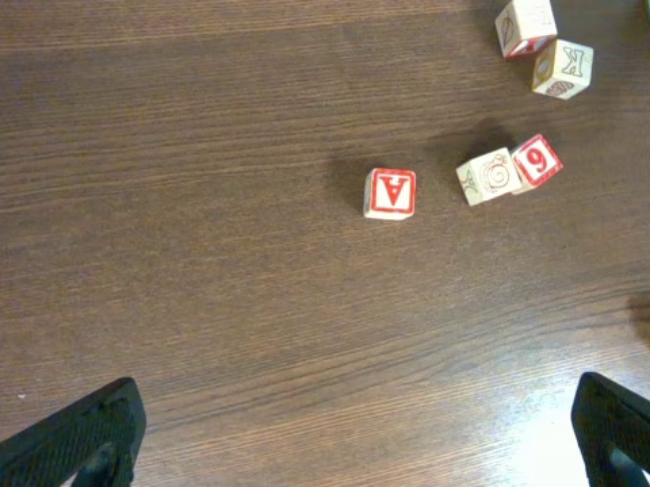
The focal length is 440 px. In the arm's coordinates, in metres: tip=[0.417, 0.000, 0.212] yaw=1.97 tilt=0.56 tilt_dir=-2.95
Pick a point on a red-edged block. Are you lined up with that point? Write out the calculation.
Red-edged block: pixel (392, 183)
Going straight down, the gripper lands at: (319, 320)
Error right in the picture ~ 0.045 m
Error up in the picture ~ 0.094 m
Picture right, in the arm's axes = (cos(yaw), sin(yaw)) = (cos(1.97), sin(1.97)) = (-0.389, 0.921)
Picture up, in the arm's axes = (-sin(yaw), cos(yaw)) = (-0.921, -0.389)
Move = error right * picture right + error up * picture up = 0.045 * (-0.389, 0.921) + 0.094 * (-0.921, -0.389) = (-0.104, 0.005) m
Target = tip + move = (0.417, 0.000) + (-0.104, 0.005) = (0.313, 0.005) m
Distance to move = sqrt((-0.104)**2 + 0.005**2) = 0.104 m
Lined up (within 0.02 m)? 0.104 >= 0.02, so no
